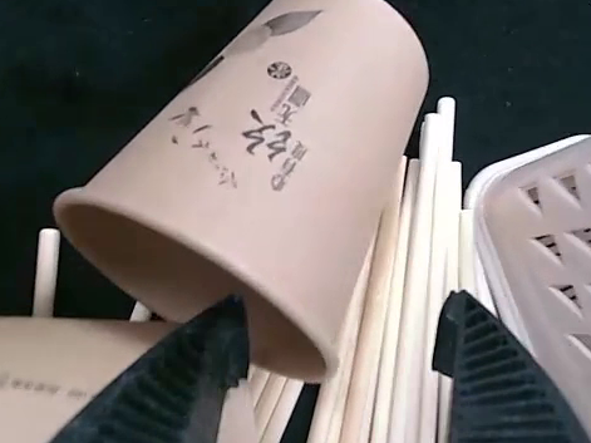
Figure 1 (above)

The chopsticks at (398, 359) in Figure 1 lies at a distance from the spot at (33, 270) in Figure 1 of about 11.8 cm.
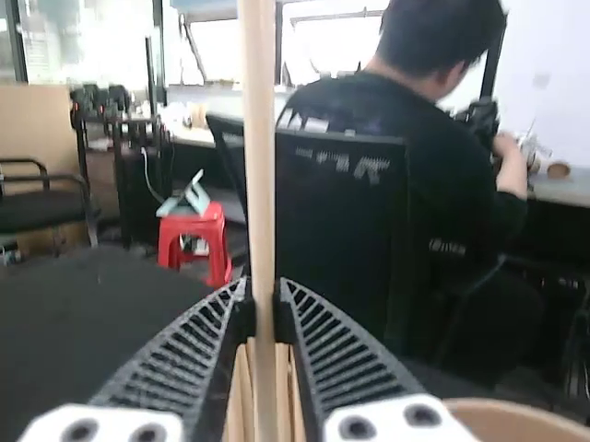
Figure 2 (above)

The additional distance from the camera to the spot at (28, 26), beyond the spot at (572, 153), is 108.0 cm.
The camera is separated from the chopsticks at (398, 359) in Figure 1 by 18.9 cm.
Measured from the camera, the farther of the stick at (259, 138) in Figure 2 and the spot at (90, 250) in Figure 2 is the spot at (90, 250) in Figure 2.
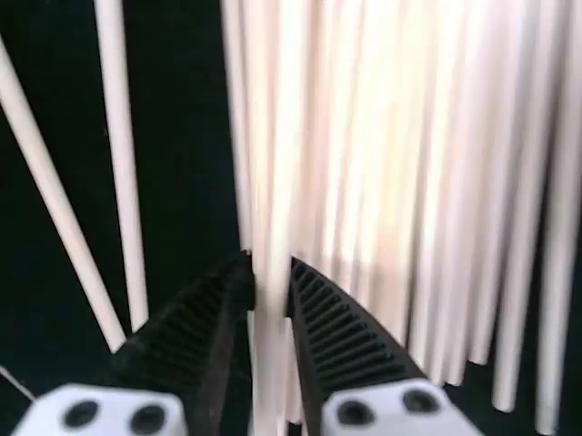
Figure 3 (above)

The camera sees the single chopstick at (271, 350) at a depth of 13.5 cm.
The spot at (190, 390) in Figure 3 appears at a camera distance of 8.3 cm.
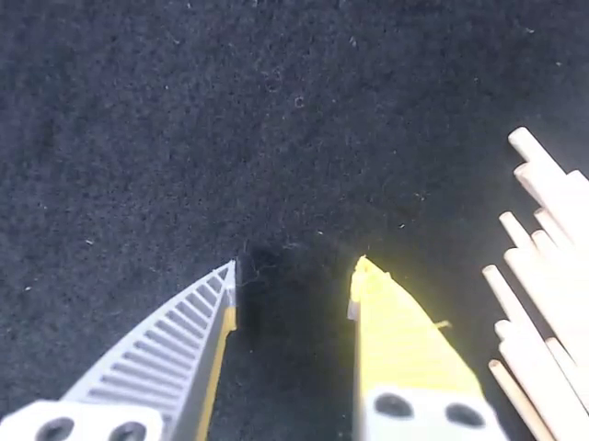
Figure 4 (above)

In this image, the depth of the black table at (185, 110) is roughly 13.2 cm.
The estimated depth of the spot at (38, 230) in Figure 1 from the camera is 17.1 cm.
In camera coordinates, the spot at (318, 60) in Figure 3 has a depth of 10.5 cm.
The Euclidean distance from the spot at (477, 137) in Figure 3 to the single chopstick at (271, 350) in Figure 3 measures 8.9 cm.
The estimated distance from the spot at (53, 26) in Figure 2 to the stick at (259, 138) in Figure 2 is 288.9 cm.
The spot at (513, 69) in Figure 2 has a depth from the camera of 129.5 cm.
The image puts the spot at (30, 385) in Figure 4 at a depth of 13.4 cm.
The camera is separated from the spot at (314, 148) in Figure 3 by 11.4 cm.
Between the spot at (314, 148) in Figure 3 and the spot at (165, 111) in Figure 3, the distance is 4.2 cm.
